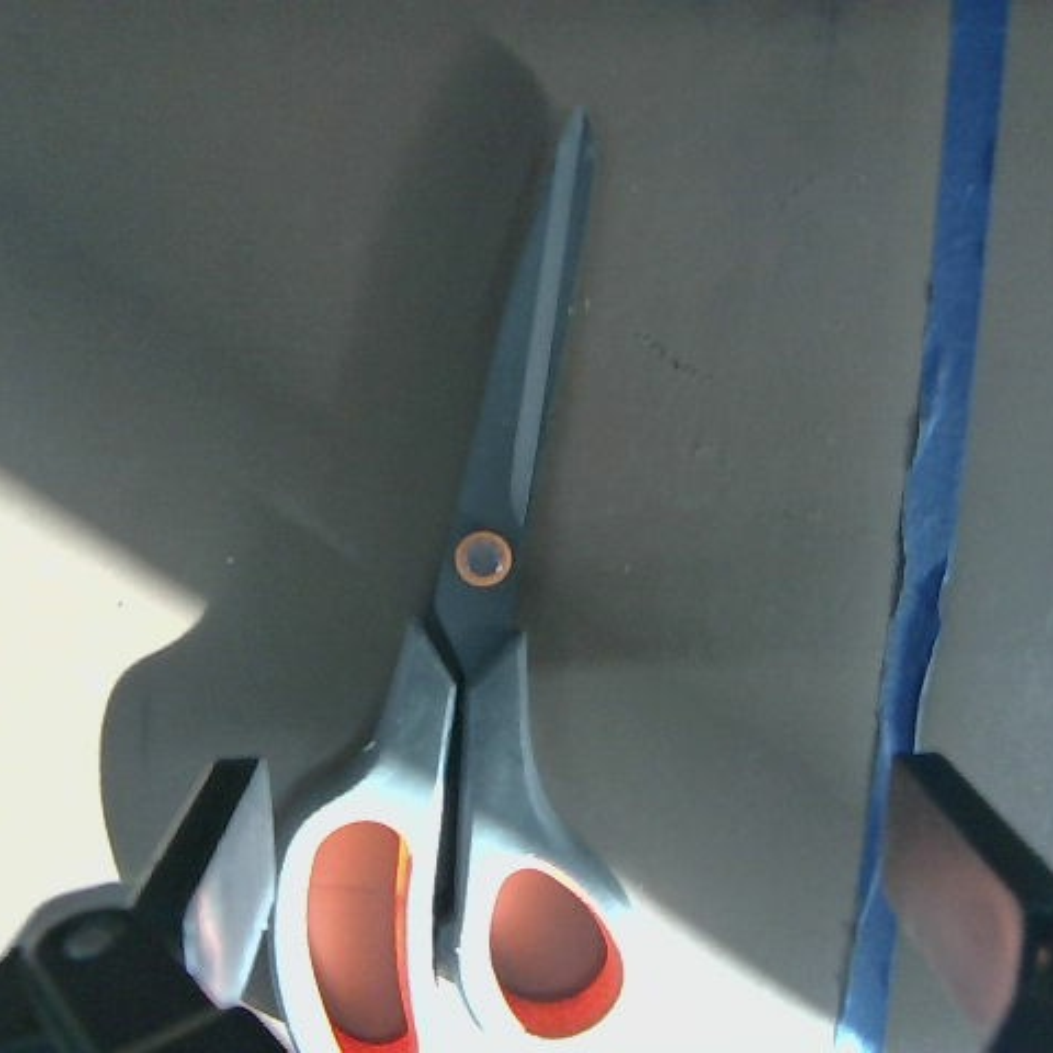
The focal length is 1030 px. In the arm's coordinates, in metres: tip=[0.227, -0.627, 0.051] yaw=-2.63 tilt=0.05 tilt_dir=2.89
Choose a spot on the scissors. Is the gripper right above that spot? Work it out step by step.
Scissors: at (437, 867)
Where the gripper would land: (557, 665)
Offset right in the picture ≈ -0.025 m
Offset up in the picture ≈ -0.038 m
Picture right, in the arm's axes = (cos(yaw), sin(yaw)) = (cos(-2.63), sin(-2.63)) = (-0.872, -0.490)
Picture up, in the arm's axes = (-sin(yaw), cos(yaw)) = (0.490, -0.872)
Move = offset right × picture right + offset up × picture up = -0.025 × (-0.872, -0.490) + (-0.038) × (0.490, -0.872) = (0.003, 0.045) m
New position = tip + move = (0.227, -0.627) + (0.003, 0.045) = (0.230, -0.582) m
Length of the move = √(0.003² + 0.045²) = 0.045 m
Lined up (within 0.02 m)? 0.045 ≥ 0.02, so no
